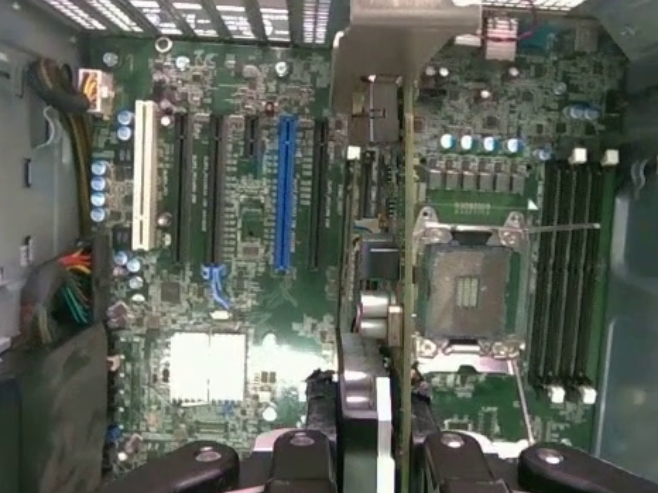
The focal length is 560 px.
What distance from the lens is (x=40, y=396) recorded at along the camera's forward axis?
0.244 m

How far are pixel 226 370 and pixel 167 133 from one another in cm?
14.7

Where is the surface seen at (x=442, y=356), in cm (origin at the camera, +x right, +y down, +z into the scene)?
(7.0, 6.8, 34.3)

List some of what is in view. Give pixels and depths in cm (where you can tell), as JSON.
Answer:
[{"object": "gpu", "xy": [376, 291]}, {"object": "processor socket", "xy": [469, 291], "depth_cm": 34.6}]

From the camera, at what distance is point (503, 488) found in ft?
0.291

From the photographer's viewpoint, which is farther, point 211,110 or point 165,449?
point 165,449

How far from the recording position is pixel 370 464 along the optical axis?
0.121 m

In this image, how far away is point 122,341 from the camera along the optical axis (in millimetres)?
342

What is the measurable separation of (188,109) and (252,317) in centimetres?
13.0

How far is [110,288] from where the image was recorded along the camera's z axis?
1.096ft

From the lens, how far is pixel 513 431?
0.360 m

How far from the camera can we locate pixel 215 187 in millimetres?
329

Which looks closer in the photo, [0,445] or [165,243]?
[0,445]

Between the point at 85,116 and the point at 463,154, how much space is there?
0.734 ft

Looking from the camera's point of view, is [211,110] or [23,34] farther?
[211,110]

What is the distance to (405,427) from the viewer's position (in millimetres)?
120

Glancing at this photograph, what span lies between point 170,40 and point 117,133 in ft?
0.205

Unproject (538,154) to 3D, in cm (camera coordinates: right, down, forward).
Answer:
(12.8, -5.6, 33.4)
